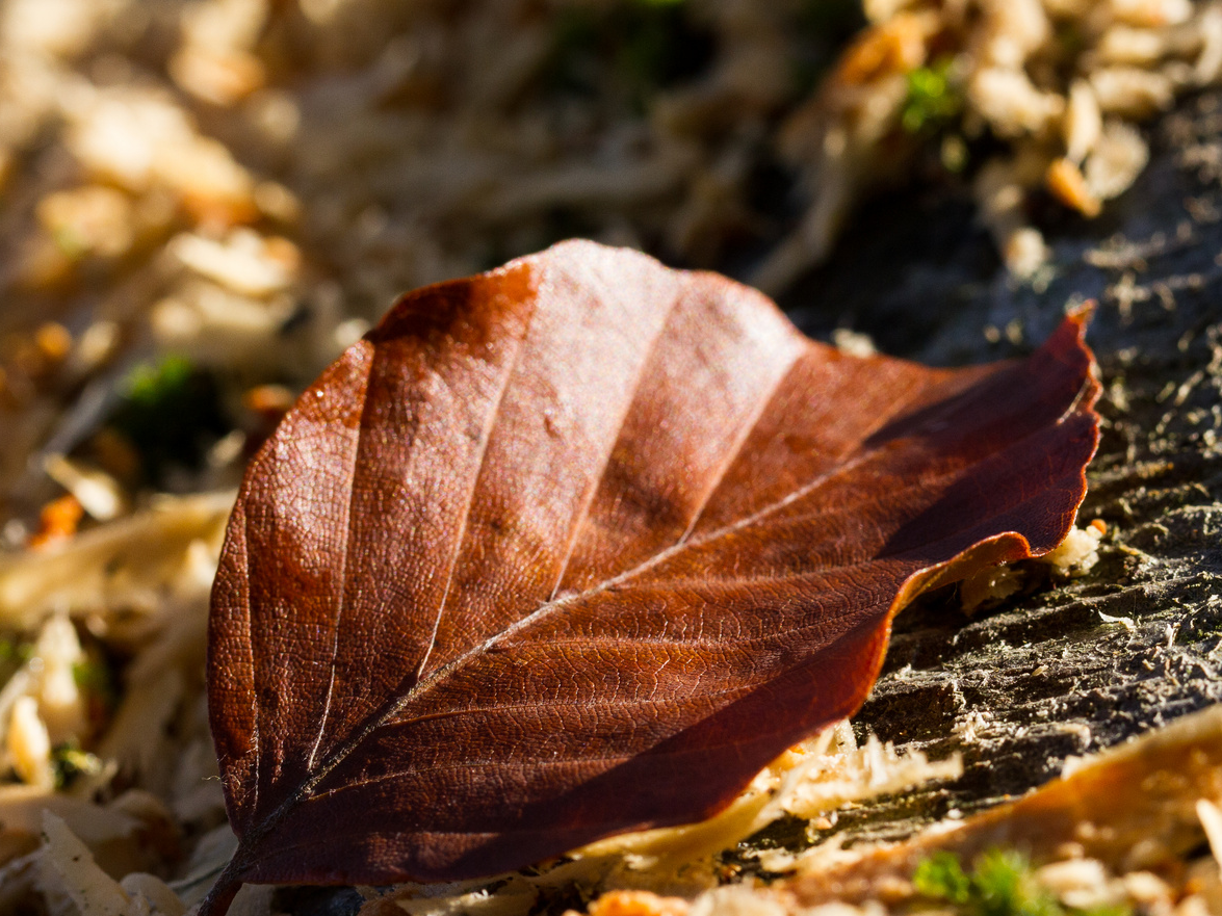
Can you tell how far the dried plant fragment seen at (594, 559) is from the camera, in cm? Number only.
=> 12.9
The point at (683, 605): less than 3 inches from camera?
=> no
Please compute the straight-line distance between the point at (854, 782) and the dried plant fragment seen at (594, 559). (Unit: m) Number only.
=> 0.025
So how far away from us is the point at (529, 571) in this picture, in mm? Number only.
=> 128
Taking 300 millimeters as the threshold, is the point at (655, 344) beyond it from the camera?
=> no
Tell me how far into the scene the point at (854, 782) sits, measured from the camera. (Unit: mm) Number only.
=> 125
